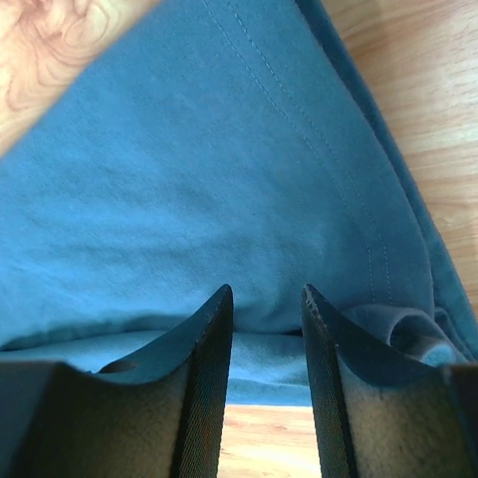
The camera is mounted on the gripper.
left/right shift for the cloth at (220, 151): left 1.7 cm
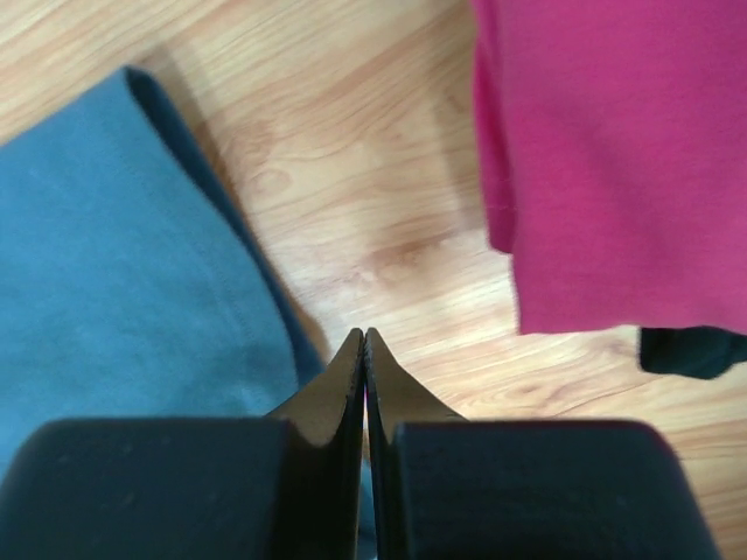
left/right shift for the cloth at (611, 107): right 4.5 cm
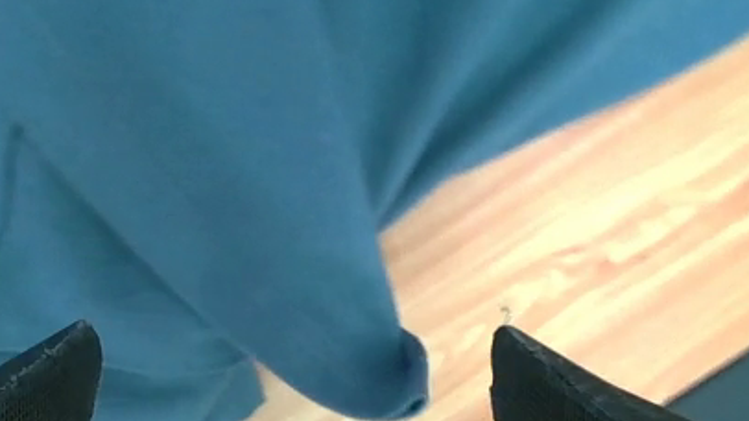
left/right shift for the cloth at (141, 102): left 4.5 cm
